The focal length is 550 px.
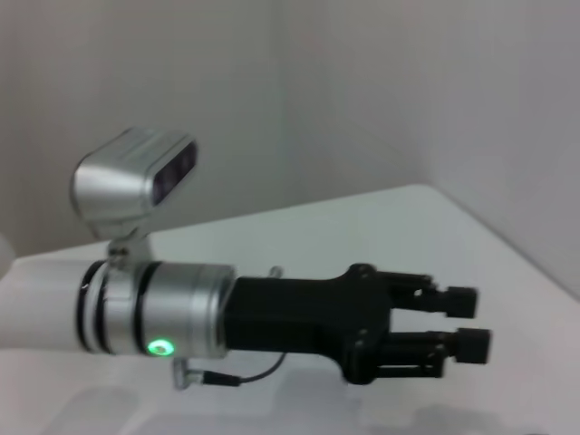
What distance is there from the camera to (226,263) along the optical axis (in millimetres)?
634

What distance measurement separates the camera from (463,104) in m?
0.641

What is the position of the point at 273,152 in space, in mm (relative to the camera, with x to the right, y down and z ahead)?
(-63, -183, 1513)

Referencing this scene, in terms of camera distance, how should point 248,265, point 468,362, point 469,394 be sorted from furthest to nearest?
1. point 248,265
2. point 469,394
3. point 468,362

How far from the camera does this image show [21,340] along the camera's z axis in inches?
13.29

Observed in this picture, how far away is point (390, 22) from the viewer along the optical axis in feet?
2.537

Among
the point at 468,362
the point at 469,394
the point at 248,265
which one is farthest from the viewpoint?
the point at 248,265

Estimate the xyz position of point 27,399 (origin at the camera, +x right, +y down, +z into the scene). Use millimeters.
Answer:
(-226, 152, 467)

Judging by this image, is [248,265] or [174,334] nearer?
[174,334]

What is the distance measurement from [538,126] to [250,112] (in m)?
1.001

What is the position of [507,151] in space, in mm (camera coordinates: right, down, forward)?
(222, -71, 583)

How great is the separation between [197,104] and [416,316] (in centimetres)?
103.2

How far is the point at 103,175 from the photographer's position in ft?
0.973

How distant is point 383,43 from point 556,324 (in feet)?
1.582

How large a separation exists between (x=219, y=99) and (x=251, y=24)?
200mm

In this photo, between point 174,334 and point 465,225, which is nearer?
point 174,334

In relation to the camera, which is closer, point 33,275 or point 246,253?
point 33,275

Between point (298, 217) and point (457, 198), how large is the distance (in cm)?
20.6

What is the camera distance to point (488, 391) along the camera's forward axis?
1.427 ft

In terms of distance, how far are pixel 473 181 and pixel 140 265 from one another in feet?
1.491

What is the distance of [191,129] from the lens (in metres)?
1.433

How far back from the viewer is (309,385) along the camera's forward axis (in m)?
0.454

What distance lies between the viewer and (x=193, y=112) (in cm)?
141.3
